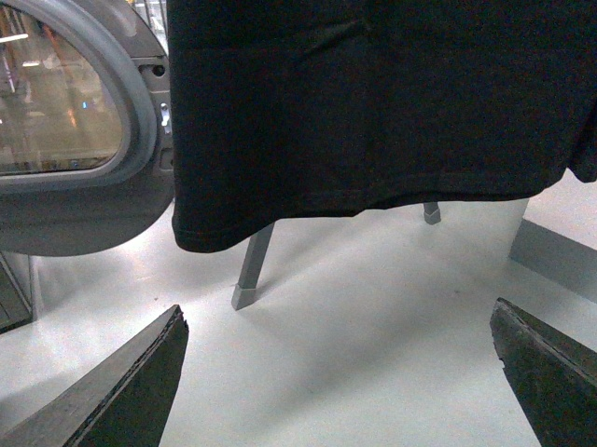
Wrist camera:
What's the z-distance of the surface at (120, 47) from the camera in inches?

14.1 inches.

the depth at the surface at (118, 58) in inches?

14.0 inches.

Using depth, how far is the surface at (580, 428) from the surface at (120, 47) in inches?

16.7 inches.

The surface at (108, 35) is how far from the camera in inches?

13.8 inches.

the depth at the surface at (558, 362) in inches?

3.0 inches.

Tell me how far it is between the surface at (118, 58) and the surface at (108, 35). Give it in inches.

0.8 inches.

If you stretched a string from the surface at (519, 321) straight to the surface at (164, 350), how long would it be in inches?

3.3 inches.

